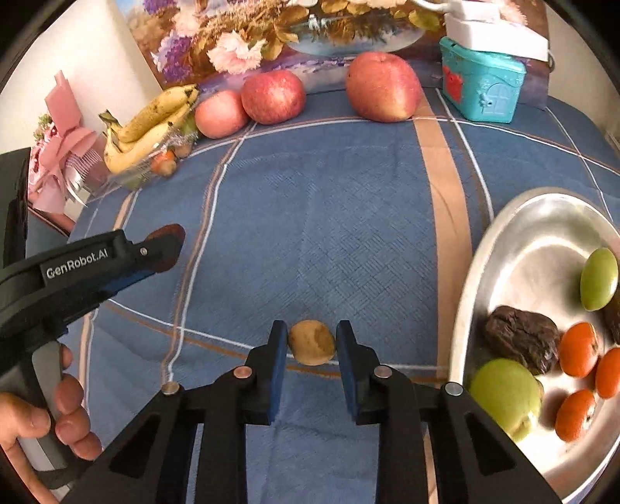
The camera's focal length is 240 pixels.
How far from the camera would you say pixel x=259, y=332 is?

150 millimetres

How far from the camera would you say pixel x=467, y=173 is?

140 millimetres

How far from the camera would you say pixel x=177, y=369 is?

157 millimetres

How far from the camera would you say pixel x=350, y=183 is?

168 millimetres

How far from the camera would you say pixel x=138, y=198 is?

283 millimetres

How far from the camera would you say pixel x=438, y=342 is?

115 millimetres

